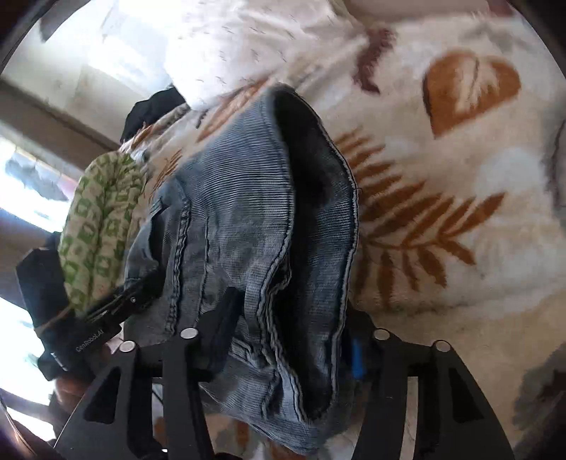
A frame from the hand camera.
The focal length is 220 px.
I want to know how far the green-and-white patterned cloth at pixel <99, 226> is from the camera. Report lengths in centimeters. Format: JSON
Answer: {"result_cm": 35.2}
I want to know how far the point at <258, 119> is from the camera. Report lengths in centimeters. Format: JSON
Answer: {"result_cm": 9.7}
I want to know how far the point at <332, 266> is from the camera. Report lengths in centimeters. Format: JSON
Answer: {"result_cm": 9.2}
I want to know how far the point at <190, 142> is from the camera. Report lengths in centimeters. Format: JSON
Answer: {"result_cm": 37.0}
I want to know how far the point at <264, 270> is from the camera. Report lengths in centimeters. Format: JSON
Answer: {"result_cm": 9.7}
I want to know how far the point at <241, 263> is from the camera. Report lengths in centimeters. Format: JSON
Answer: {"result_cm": 11.2}
